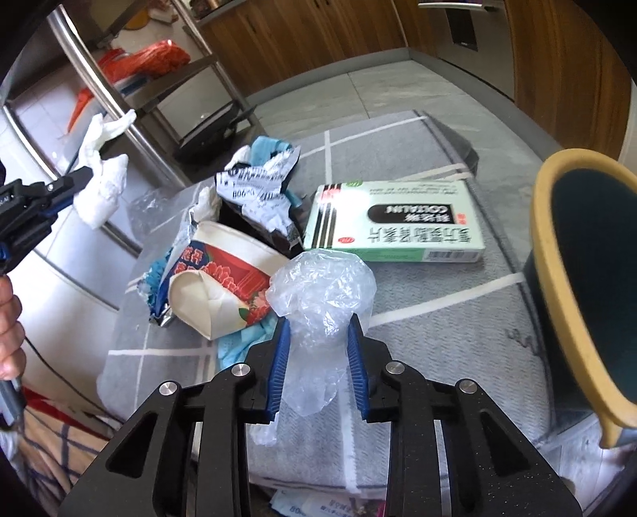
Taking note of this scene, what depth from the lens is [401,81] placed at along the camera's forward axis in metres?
0.892

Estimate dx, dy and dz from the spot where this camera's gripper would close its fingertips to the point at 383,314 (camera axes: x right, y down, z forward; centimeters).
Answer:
(4.2, -0.2, 3.1)

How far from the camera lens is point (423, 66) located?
3.132ft

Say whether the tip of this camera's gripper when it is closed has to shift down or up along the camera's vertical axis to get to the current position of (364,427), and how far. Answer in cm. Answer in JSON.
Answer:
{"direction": "down", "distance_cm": 6.4}

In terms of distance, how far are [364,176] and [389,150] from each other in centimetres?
5.0

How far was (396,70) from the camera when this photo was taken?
0.999 metres

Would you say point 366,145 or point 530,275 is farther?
point 366,145

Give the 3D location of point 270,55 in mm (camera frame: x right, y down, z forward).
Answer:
(-303, -1282, 1083)

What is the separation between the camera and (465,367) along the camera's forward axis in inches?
4.72

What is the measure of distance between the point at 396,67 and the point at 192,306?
1.565 m

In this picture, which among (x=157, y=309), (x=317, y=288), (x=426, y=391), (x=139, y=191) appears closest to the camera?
(x=426, y=391)

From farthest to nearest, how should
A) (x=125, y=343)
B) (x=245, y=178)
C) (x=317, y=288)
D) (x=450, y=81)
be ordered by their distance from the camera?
(x=450, y=81) > (x=125, y=343) > (x=245, y=178) > (x=317, y=288)

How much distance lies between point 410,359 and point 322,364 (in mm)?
63

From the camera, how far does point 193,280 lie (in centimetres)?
15.4

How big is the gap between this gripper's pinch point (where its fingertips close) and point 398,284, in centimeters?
7.0

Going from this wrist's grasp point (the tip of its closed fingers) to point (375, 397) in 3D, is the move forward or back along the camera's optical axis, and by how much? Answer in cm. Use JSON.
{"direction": "back", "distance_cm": 6.3}

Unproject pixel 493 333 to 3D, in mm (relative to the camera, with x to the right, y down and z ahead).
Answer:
(109, 45, 121)

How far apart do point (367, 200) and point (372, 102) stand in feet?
2.987

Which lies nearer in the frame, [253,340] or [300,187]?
[253,340]

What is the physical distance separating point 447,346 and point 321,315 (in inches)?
3.45

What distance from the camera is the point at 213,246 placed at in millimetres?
171

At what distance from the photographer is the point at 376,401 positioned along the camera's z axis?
64mm

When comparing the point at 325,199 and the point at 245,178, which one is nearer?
the point at 245,178

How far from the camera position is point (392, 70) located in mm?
1022

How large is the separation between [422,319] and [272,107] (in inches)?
58.03

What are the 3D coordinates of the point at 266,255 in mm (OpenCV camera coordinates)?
(-37, -6, 170)

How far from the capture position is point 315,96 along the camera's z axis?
1095 millimetres
